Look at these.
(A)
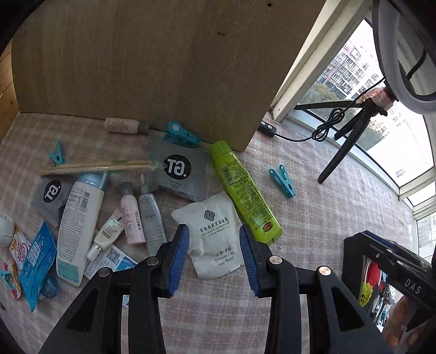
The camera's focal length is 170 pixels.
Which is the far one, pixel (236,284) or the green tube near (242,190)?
the green tube near (242,190)
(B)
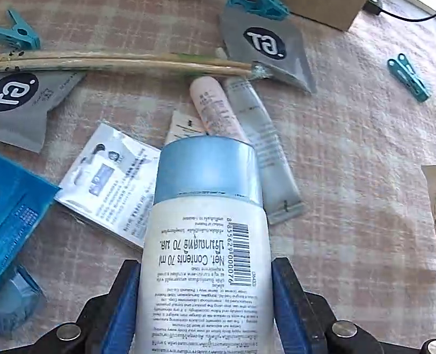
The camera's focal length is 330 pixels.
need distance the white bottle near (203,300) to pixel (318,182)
14.4 cm
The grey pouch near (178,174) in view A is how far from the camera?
20.4 cm
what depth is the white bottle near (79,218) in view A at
12.9 cm
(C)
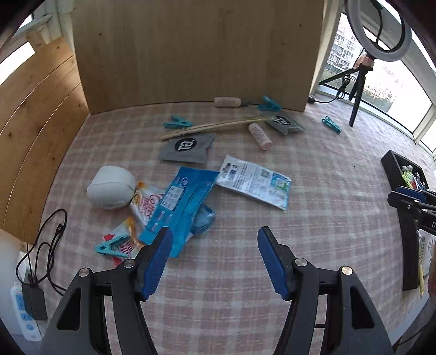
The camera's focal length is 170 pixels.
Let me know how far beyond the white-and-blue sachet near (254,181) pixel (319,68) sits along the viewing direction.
7.2 cm
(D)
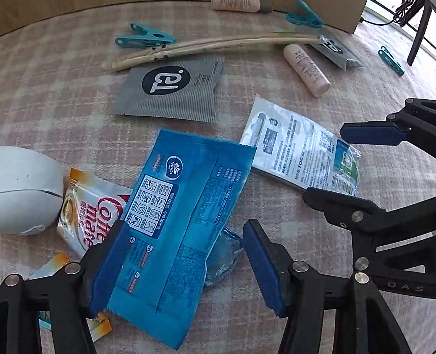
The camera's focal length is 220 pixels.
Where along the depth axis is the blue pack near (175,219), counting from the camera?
12.1 cm
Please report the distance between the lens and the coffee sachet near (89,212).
12.1 cm
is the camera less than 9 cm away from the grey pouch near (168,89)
no
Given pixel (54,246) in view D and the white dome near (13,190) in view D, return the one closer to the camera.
the white dome near (13,190) in view D
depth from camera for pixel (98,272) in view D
7.0 cm
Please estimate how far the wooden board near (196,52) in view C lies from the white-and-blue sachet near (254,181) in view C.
26.5 cm
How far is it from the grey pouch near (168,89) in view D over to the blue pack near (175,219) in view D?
9.3 cm
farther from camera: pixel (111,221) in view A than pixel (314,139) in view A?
no
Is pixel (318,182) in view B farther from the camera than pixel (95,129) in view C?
no
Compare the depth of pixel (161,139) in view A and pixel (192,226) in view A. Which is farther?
pixel (161,139) in view A
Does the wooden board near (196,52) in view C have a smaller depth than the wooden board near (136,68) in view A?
no
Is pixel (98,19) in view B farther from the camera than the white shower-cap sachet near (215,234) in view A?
yes
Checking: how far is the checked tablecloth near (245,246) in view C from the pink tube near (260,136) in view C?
17.4 cm
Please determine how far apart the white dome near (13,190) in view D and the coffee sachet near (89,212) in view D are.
5.3 cm
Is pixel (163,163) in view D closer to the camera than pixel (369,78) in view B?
yes
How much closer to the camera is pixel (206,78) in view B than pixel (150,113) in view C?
11.6 cm
